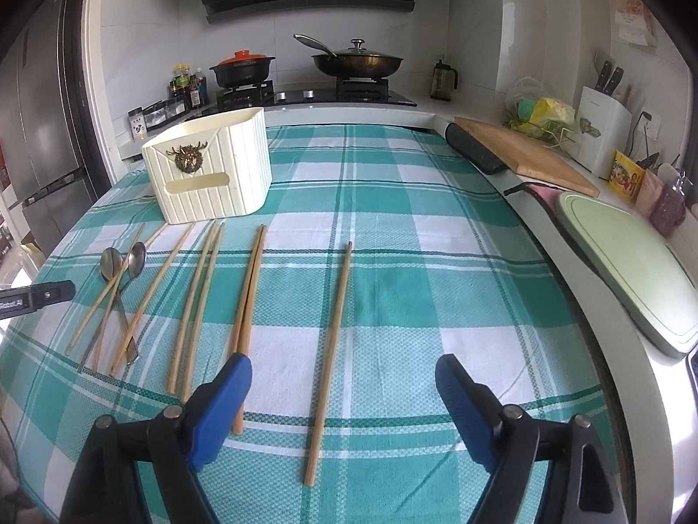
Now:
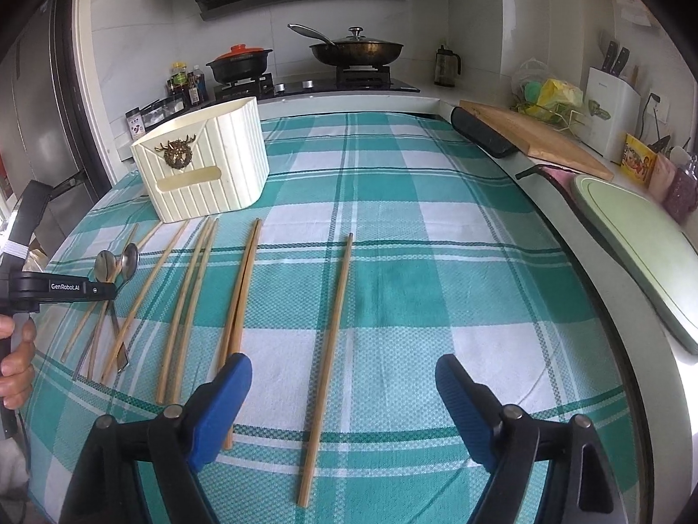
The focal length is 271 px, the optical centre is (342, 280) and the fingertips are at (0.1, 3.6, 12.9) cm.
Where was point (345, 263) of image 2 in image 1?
[344, 269]
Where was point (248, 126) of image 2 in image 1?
[256, 136]
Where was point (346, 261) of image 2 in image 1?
[346, 267]
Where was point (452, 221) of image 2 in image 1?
[443, 233]
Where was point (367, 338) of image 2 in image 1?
[365, 336]
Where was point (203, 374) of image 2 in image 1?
[213, 366]
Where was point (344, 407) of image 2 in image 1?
[345, 396]
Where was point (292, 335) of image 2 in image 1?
[297, 332]
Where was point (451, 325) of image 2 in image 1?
[439, 326]
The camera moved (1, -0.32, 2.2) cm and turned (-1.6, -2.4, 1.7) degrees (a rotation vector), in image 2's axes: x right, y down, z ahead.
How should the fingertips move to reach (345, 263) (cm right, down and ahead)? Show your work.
In image 1: (344, 269)
Lens distortion: too large to triangulate
Estimated depth ~ 22.2 cm
Right of the camera = (x - centre x) * depth / focal length = (345 - 342) * 22.2 / 271 = 0.2 cm
Down from the camera = (y - centre y) * depth / focal length = (263 - 280) * 22.2 / 271 = -1.4 cm
From the fingertips = (right, down, depth) - fingertips = (0.2, -1.4, 22.2) - (0.1, 3.6, 12.9) = (0.1, -5.0, 9.3) cm
If I closed now, would that point be between the fingertips? no
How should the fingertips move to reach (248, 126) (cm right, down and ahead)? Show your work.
In image 1: (256, 136)
Lens distortion: too large to triangulate
Estimated depth ~ 25.6 cm
Right of the camera ~ -10.6 cm
Down from the camera ~ -17.3 cm
From the fingertips = (right, down, depth) - fingertips = (-10.6, -17.3, 25.6) - (0.1, 3.6, 12.9) = (-10.7, -20.9, 12.7) cm
If I closed now, would that point be between the fingertips? no
